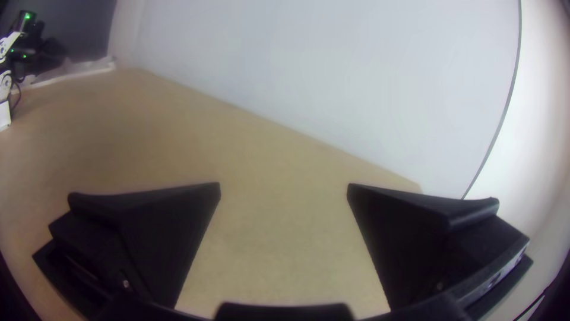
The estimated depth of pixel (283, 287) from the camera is 166 mm.
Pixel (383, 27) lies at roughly 508 mm from the camera.
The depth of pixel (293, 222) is 261 mm.
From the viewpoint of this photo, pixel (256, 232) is 226 mm away.
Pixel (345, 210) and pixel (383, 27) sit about 534 mm from each other.
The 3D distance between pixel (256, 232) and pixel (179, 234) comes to 180 mm.
